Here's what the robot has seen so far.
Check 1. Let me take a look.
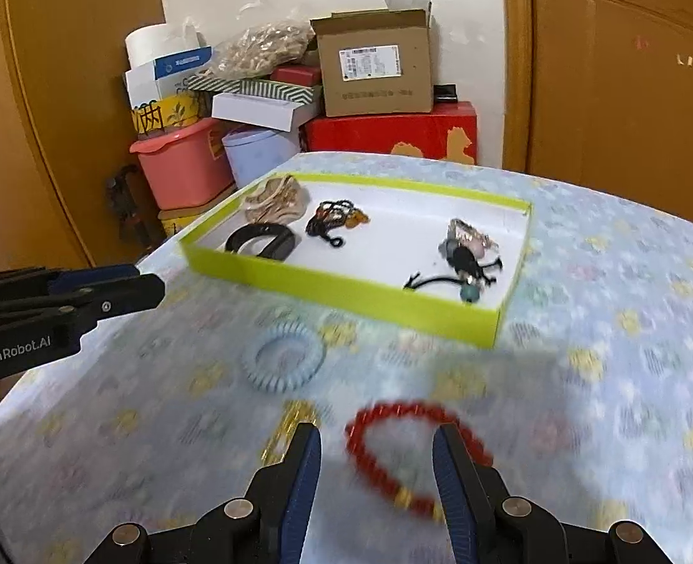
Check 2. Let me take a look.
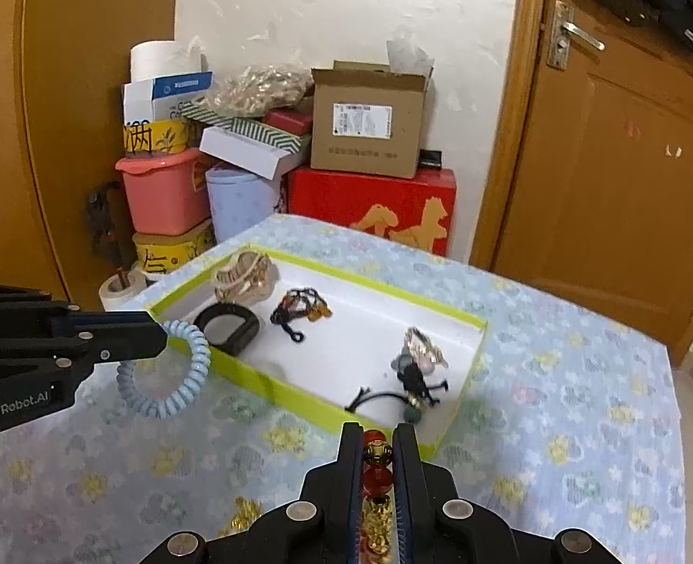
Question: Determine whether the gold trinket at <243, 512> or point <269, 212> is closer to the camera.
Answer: gold trinket at <243, 512>

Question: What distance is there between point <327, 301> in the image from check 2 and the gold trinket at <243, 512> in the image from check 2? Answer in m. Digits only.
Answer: 0.231

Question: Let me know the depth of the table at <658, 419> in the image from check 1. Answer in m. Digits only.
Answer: 0.155

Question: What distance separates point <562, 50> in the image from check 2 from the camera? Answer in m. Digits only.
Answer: 0.676

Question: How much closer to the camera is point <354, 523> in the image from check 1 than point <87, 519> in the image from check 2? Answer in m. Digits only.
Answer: 0.030

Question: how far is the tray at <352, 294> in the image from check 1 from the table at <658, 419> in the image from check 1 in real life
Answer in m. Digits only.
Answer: 0.208

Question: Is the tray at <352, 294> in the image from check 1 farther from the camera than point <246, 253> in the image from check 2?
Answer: no

